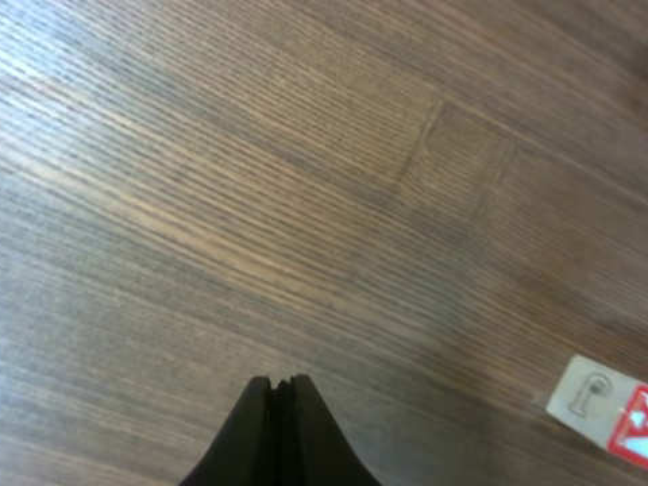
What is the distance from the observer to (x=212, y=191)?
0.526 ft

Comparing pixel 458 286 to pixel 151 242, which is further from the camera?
pixel 458 286

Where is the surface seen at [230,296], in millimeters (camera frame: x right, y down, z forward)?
(-36, 20, 166)

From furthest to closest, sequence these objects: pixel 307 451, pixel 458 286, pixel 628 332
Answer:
pixel 628 332
pixel 458 286
pixel 307 451

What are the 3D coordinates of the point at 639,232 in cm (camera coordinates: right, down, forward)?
(14.0, -0.5, 20.8)

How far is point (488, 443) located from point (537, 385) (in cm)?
3.4

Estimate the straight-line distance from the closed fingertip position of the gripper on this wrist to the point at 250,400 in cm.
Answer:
1.8

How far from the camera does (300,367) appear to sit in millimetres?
176

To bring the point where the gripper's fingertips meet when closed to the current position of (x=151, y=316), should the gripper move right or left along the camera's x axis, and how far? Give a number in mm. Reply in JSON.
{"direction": "left", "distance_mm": 55}

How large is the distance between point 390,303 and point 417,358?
0.027 meters

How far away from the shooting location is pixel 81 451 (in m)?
0.158

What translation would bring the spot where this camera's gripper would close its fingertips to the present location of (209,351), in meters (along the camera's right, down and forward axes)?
(-0.034, 0.008, 0.071)

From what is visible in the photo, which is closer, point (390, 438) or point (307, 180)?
point (307, 180)

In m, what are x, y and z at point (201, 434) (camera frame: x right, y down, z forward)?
(-0.048, 0.075, 0.169)

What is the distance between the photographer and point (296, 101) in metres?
0.165

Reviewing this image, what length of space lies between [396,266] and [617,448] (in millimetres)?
110

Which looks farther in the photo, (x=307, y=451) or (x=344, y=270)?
(x=344, y=270)

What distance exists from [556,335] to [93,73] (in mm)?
217

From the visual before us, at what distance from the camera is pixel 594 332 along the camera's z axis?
0.683ft

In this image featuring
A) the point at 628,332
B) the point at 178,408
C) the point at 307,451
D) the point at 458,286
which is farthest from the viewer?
the point at 628,332

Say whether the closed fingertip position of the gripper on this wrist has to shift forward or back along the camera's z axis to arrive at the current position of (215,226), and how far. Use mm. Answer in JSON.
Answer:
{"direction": "forward", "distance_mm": 67}

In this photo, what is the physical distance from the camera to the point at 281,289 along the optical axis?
6.72 inches

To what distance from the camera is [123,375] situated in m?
0.159

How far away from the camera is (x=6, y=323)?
0.480 feet

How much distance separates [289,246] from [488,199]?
85mm

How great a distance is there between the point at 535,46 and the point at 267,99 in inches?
4.44

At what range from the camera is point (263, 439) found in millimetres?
70
